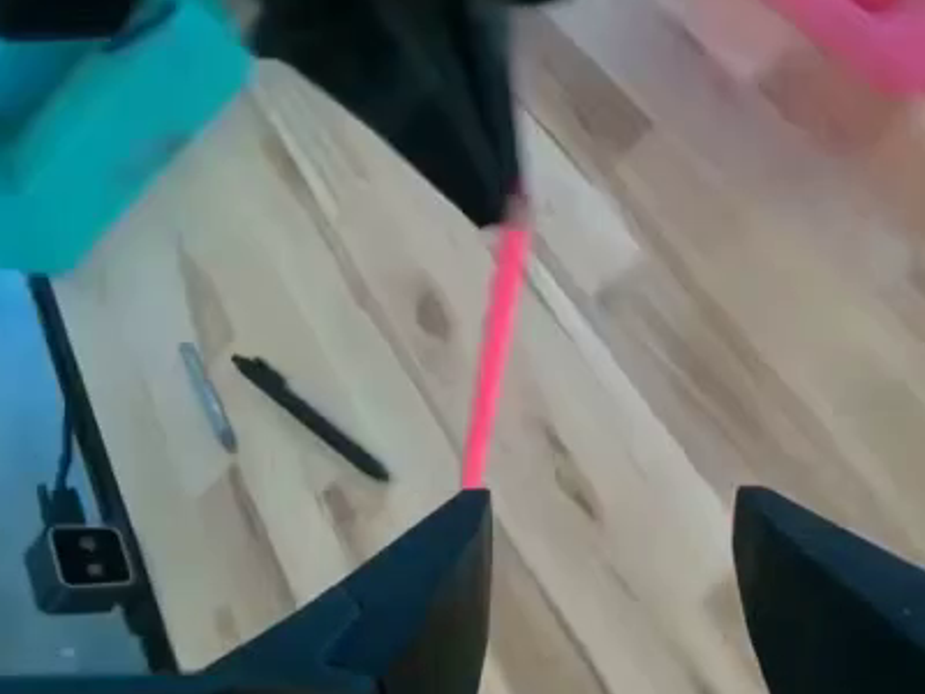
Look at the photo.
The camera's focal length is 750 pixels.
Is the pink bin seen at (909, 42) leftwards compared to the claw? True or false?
false
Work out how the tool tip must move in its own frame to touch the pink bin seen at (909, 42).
right 14.7 cm; up 8.5 cm; forward 26.6 cm
